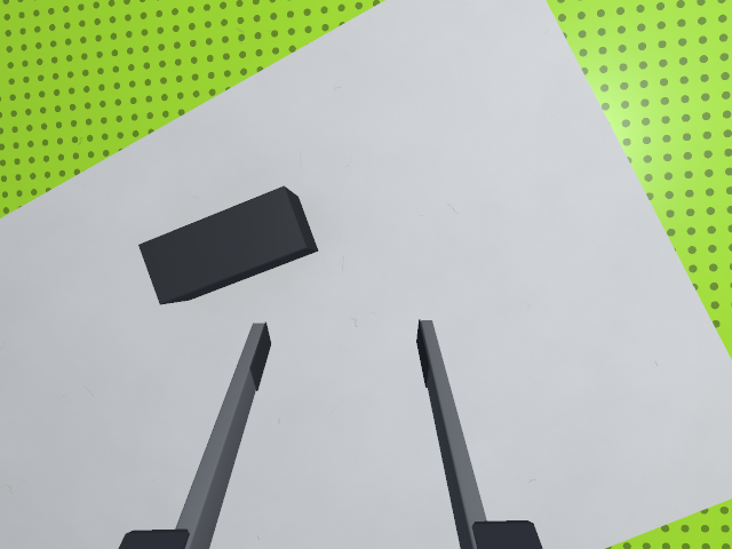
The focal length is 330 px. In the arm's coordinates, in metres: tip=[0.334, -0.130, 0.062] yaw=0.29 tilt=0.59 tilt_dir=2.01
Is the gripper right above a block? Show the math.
Block: at (228, 246)
Going straight down, the gripper lands at: (350, 323)
Offset right in the picture ≈ -0.055 m
Offset up in the picture ≈ 0.040 m
Picture right, in the arm's axes = (cos(yaw), sin(yaw)) = (cos(0.29), sin(0.29)) = (0.958, 0.286)
Picture up, in the arm's axes = (-sin(yaw), cos(yaw)) = (-0.286, 0.958)
Move = offset right * picture right + offset up * picture up = -0.055 * (0.958, 0.286) + 0.040 * (-0.286, 0.958) = (-0.064, 0.023) m
New position = tip + move = (0.334, -0.130) + (-0.064, 0.023) = (0.270, -0.107) m
Distance to move = sqrt((-0.064)^2 + 0.023^2) = 0.068 m
Lined up (within 0.02 m)? 0.068 >= 0.02, so no
